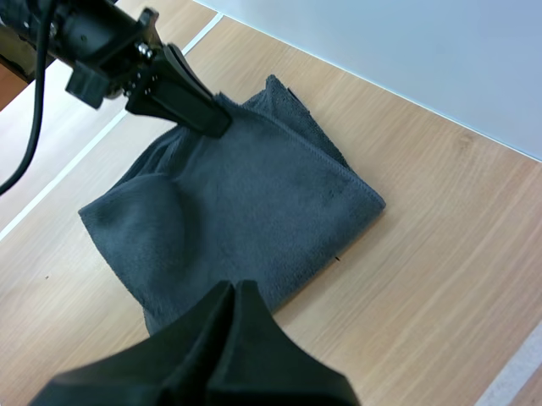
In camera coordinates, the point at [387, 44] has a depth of 250mm.
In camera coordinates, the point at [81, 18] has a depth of 225mm.
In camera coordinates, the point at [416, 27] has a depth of 217mm.
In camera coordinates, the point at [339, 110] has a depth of 307mm.
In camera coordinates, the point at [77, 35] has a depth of 227mm.
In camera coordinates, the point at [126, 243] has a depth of 262mm.
